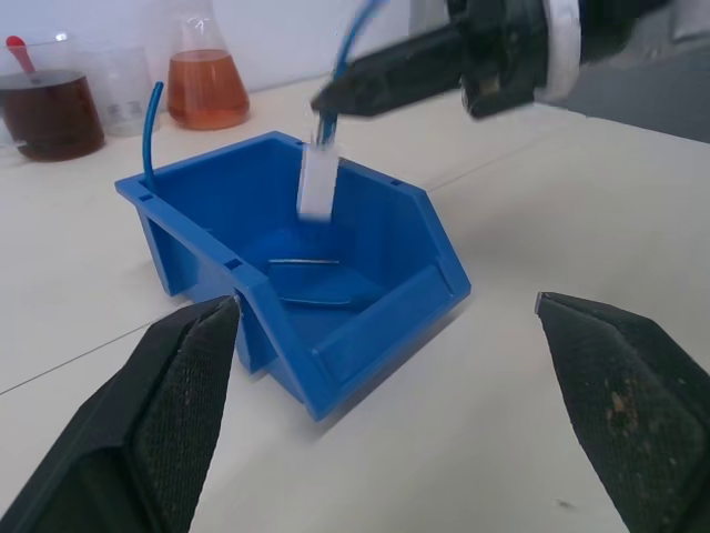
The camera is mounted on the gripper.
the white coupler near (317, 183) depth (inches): 9.4
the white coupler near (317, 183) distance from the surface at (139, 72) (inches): 17.7
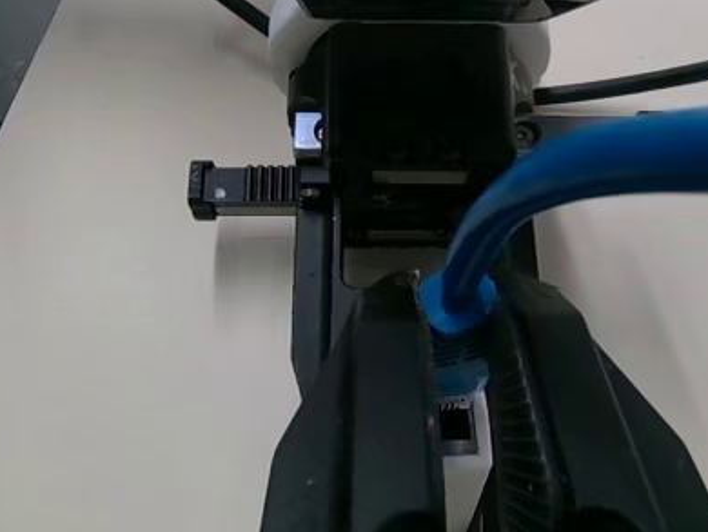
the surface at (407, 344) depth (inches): 2.9
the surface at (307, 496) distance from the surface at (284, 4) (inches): 4.1
